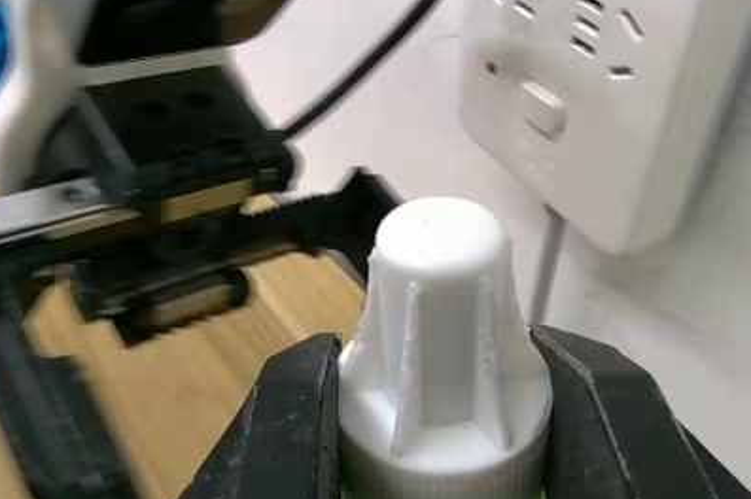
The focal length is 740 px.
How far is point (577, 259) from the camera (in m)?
0.286
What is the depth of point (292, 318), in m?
0.421
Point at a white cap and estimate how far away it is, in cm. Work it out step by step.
Position in the image: (445, 394)
Edge pixels: (341, 383), (549, 383)
Size in the image = 549 - 341 = 208 px
True size ≈ 2.4 cm
Depth = focal length × true size / size in the image = 740 × 2.4 / 208 = 8.5 cm
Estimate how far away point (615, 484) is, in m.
0.067
